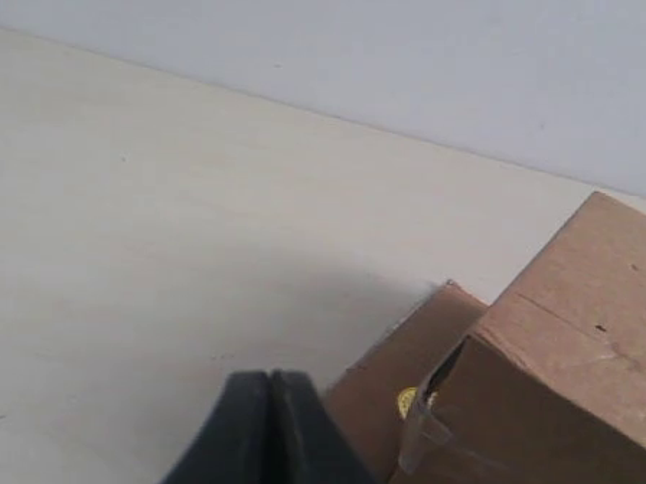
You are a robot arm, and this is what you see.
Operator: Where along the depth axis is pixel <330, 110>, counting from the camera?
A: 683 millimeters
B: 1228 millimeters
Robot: A
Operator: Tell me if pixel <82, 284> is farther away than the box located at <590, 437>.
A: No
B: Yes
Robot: B
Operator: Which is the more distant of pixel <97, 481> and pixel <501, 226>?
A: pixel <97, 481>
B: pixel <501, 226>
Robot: B
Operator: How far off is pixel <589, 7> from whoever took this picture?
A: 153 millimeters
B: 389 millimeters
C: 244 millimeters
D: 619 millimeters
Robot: D
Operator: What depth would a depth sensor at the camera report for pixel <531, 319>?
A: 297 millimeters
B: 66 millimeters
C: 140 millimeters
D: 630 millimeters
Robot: A
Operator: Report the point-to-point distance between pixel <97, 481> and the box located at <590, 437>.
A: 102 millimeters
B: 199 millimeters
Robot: B
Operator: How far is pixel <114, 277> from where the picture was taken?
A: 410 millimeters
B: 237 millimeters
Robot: A
